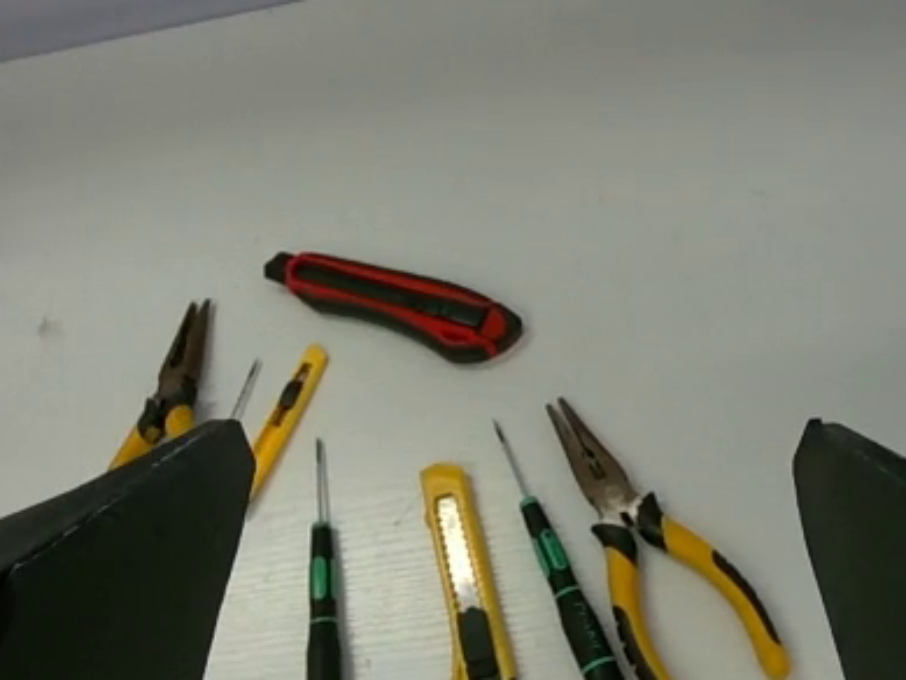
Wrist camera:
If the red-black knife at pixel x=397, y=301 is the target, is a leftward correction in the camera view the wrong move?
No
Cropping slivers off the image's lower edge, which object is lost sooner, the red-black knife at pixel x=397, y=301 or the yellow knife at pixel x=469, y=601?
The yellow knife
